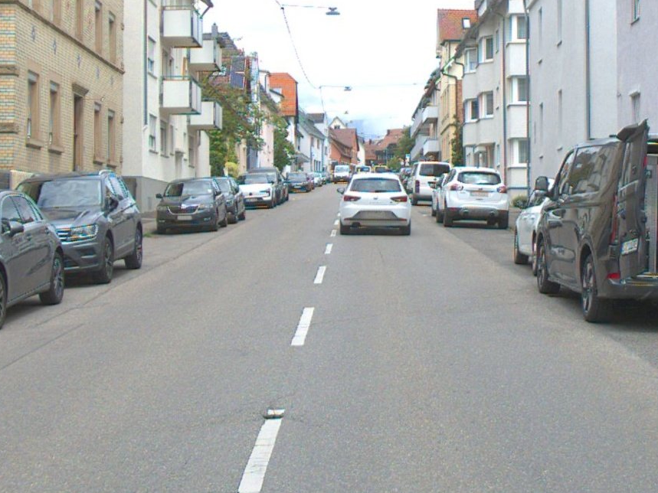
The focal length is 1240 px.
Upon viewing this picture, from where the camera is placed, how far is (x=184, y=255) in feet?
82.0

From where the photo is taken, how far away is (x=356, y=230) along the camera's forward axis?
3166 centimetres

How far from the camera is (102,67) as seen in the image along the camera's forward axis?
39031mm

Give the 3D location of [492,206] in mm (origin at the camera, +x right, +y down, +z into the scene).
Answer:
(4619, -1087, 34759)

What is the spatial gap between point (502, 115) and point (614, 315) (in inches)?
1879

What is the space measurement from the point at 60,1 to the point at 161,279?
17.2m

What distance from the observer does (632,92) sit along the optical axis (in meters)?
29.4

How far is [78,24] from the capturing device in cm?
3633

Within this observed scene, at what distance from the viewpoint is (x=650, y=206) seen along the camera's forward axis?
12862 millimetres

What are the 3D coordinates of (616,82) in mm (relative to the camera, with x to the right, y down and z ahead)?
(8516, -4645, 36220)

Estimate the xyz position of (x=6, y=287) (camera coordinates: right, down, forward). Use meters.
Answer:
(-3.44, 0.41, 13.41)

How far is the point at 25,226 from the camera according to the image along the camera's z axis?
46.5 ft

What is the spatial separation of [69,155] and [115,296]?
1873 cm

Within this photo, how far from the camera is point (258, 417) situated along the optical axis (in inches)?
316

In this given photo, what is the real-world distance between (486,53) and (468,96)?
8229 millimetres

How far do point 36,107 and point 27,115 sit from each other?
1.43 m

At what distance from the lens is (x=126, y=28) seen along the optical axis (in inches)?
1845
